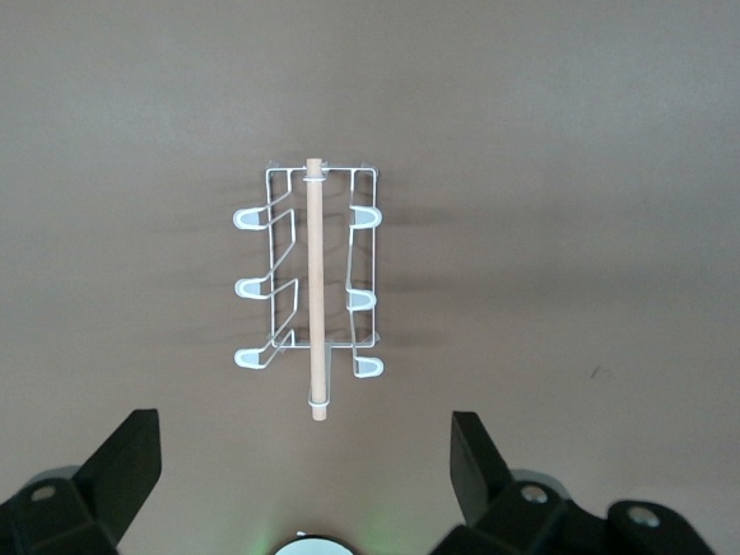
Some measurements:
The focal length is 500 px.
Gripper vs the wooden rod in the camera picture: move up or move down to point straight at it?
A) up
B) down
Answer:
A
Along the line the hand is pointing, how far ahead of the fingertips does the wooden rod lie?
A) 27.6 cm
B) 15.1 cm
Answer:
A
